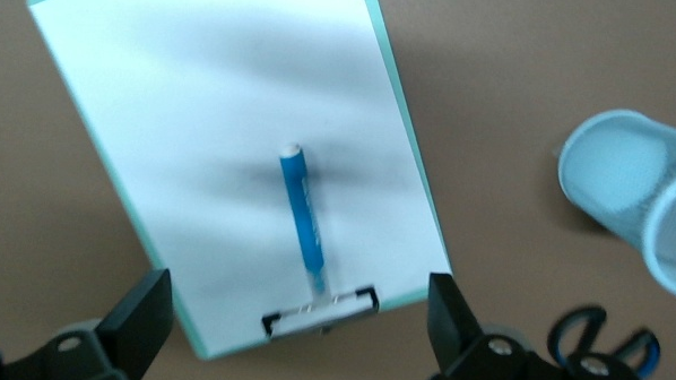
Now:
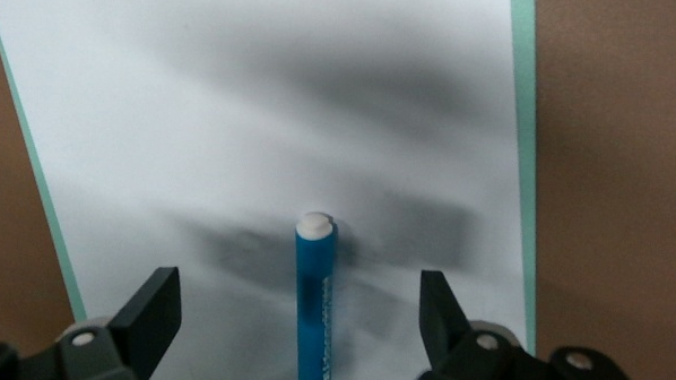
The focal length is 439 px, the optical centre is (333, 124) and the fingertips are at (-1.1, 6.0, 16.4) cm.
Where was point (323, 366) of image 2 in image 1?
[314, 233]
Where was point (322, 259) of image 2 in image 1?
[298, 168]
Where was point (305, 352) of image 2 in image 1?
[300, 225]
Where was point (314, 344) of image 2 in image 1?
[305, 219]
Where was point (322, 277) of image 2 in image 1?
[300, 179]
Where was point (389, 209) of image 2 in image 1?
[330, 135]
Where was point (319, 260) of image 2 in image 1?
[296, 169]
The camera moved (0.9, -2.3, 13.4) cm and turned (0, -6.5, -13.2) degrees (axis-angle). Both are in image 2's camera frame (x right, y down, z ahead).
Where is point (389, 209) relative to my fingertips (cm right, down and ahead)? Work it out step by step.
In image 1: (330, 135)
Lens distortion: small
With the camera's turn undone = (330, 135) rotated by (0, 6.5, 13.2) degrees = (377, 140)
Parallax in y = 140 - 209 = -69 px
Pixels from centre = 140 - 124 = 16 px
Depth = (focal length * move down - pixels from centre * move ahead) / parallax = (439 * (-2.3) - 16 * 13.4) / (-69) = (-1009.7 - 214.4) / (-69) = -1224.1 / (-69) = 17.7 cm
Right of the camera = (x - centre x) * depth / focal length = (389 - 333) * 17.7 / 439 = 2.3 cm
Down from the camera = (y - centre y) * depth / focal length = (209 - 124) * 17.7 / 439 = 3.4 cm
From the fingertips = (right, down, depth) - fingertips = (2.3, 3.4, 17.7) - (-1.1, 6.0, 16.4) = (3.4, -2.6, 1.3) cm
Would closing now pinch that exact spot? no
